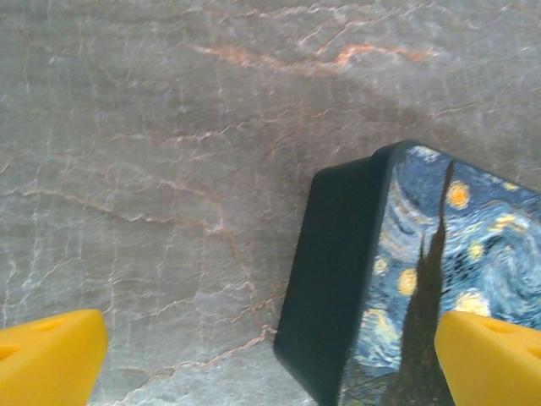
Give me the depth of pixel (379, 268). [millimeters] 134
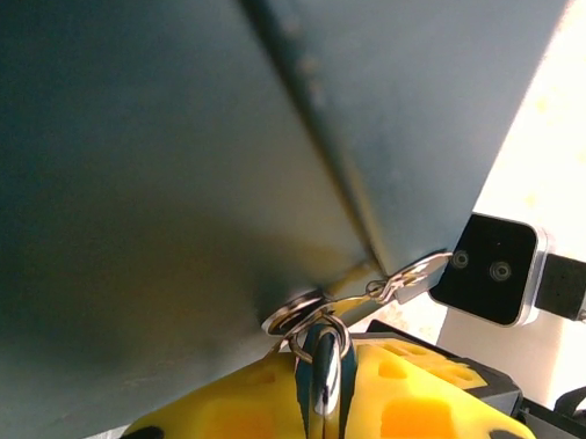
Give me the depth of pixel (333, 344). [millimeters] 74
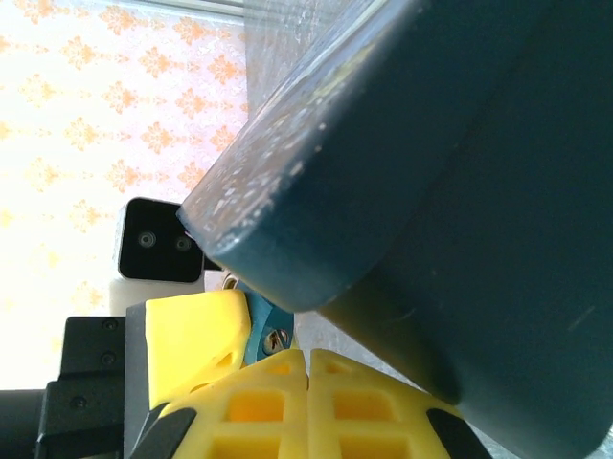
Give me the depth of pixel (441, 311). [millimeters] 59
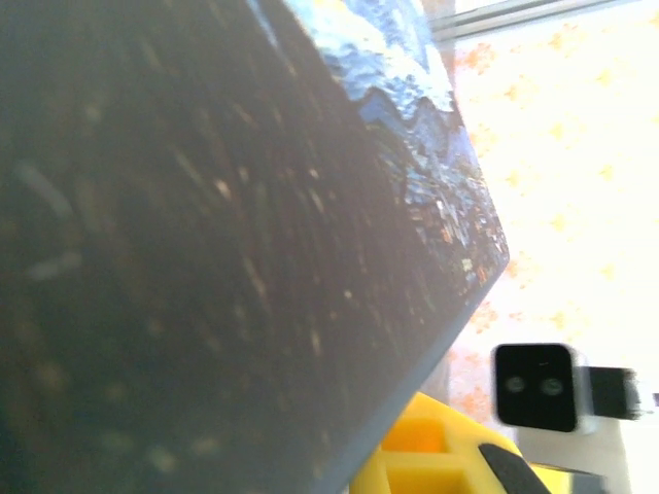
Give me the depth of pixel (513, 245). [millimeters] 620
